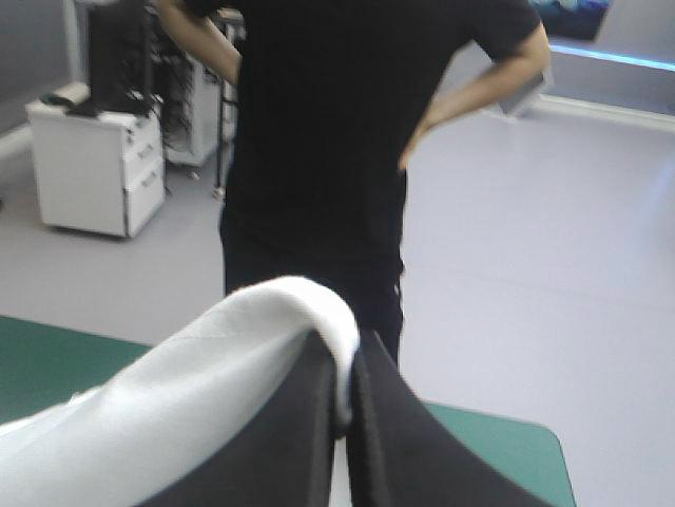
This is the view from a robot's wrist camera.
Operator: Does the spot at (579, 424) appear closer to the camera than the spot at (524, 173) in this picture?
Robot: yes
Operator: How distant is the spot at (524, 173) from the spot at (579, 424)?
Robot: 2.26m
Operator: I'd like to know the distance between the spot at (396, 480) and the spot at (413, 60).
Robot: 0.78m
Operator: Could you work out the distance between the spot at (650, 314) and the spot at (412, 274)?
Robot: 1.14m
Operator: How far is the spot at (413, 60) beyond the spot at (396, 480) as seen from the camera?
Robot: 0.72m
Operator: Give me the depth of the spot at (146, 106).
Robot: 2.50m
Operator: What distance separates the spot at (412, 274) from the camera?
Robot: 2.52m
